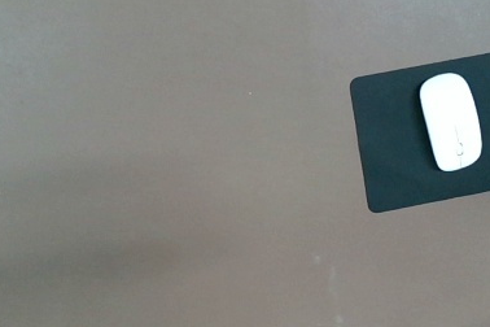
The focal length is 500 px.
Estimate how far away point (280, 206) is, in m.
0.592
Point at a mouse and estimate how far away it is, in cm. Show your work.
Position in the image: (449, 108)
Opposite edges: (440, 74), (463, 168)
Size in pixels = sqrt((463 - 440)^2 + (168 - 74)^2) = 97 px
True size: about 11.1 cm
Distance = focal length * true size / size in pixels = 500 * 11.1 / 97 = 57.2 cm
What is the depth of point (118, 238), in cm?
58.8
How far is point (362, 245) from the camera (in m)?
0.609
